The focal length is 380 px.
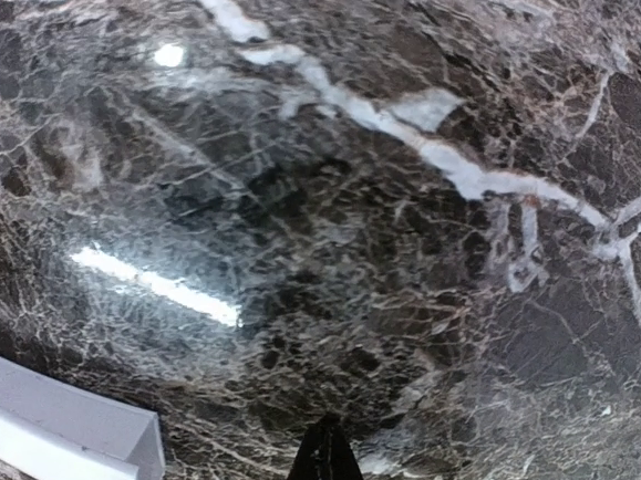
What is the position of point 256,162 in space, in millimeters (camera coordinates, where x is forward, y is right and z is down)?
(74, -13, -16)

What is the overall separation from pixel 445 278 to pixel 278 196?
40 millimetres

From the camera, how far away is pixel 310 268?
0.263 feet

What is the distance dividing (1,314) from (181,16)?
10.6 cm

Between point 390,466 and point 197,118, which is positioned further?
point 390,466

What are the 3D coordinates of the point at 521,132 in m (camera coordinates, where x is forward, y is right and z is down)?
(0.069, 0.042, -0.022)

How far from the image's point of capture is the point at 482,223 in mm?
75

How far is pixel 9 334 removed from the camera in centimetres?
9.4

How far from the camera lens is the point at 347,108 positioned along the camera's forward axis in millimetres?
70

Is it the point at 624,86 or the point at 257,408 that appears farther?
the point at 257,408

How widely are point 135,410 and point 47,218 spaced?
0.060 metres

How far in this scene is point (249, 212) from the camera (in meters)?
0.077

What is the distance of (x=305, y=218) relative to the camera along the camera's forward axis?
0.077 meters

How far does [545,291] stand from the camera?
79 mm

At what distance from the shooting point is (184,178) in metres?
0.076

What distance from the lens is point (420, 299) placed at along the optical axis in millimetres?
81

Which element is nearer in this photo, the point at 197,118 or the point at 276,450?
the point at 197,118

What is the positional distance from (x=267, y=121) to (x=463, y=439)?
0.321 ft

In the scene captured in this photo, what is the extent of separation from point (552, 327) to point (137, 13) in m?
0.122

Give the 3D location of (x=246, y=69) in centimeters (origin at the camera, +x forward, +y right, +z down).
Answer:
(6.9, -1.5, -3.4)

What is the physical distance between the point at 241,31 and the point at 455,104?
45 millimetres
